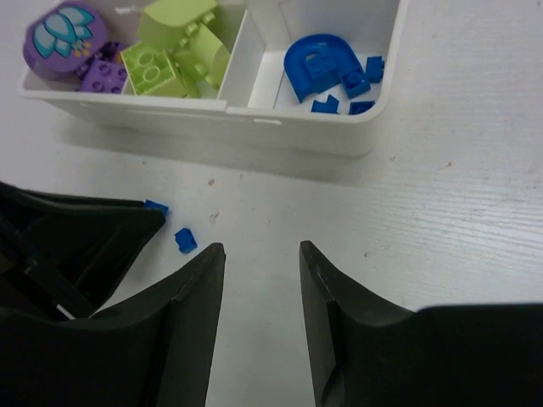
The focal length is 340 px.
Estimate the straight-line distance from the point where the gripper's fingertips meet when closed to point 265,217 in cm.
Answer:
8.2

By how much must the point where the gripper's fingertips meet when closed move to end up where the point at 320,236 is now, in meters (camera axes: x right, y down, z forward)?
(0.035, 0.000, 0.065)

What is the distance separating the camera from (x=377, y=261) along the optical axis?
19.8cm

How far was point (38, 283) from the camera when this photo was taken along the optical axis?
0.535 feet

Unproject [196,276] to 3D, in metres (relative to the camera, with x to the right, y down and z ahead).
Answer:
(-0.023, 0.021, 0.101)

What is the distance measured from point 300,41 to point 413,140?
4.15 inches

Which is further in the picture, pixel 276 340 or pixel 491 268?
pixel 276 340

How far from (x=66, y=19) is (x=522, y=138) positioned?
324mm

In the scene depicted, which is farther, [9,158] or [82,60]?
[9,158]

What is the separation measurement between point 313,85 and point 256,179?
75mm

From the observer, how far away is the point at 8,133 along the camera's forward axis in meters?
0.360

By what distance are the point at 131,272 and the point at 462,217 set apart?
0.757 feet

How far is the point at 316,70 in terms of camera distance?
22.0 centimetres

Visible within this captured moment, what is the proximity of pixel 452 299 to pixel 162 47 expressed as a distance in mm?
243

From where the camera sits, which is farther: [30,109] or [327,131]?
[30,109]

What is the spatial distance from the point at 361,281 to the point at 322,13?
0.569 feet

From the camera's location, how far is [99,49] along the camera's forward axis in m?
0.283

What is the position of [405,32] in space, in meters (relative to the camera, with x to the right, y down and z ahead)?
(0.092, -0.120, 0.230)

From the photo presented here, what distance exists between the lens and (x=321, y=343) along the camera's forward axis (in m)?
0.078

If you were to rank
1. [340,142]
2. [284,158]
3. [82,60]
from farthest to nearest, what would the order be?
[82,60] > [284,158] > [340,142]

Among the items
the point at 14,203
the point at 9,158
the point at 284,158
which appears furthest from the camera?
the point at 9,158

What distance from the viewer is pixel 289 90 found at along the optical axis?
9.70 inches

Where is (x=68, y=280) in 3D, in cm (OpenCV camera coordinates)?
(-11.3, 4.1, 18.3)

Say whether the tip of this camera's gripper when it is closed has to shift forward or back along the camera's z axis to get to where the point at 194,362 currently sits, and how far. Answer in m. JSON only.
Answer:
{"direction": "back", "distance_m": 0.058}

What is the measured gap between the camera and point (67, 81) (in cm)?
28.2

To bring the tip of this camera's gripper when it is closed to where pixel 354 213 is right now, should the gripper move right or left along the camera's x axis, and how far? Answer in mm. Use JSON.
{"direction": "right", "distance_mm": 56}

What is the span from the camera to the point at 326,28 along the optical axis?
0.230 meters
